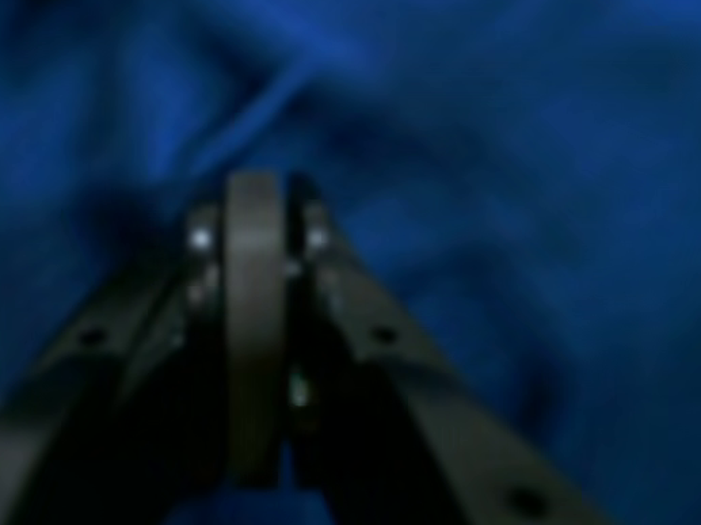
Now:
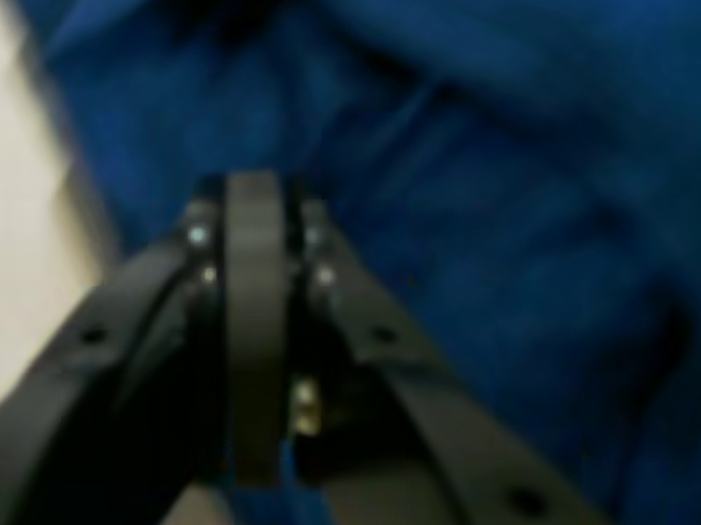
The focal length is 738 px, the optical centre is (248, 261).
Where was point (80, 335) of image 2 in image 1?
on the gripper
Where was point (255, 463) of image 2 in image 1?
on the gripper
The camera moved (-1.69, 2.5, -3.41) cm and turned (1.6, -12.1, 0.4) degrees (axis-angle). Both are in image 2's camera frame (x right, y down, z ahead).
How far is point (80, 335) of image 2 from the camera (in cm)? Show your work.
In image 1: it moves with the camera, so can't triangulate
Estimated depth ≈ 8.6 cm
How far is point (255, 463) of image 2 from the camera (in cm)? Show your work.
In image 1: it moves with the camera, so can't triangulate
Estimated depth ≈ 10.3 cm
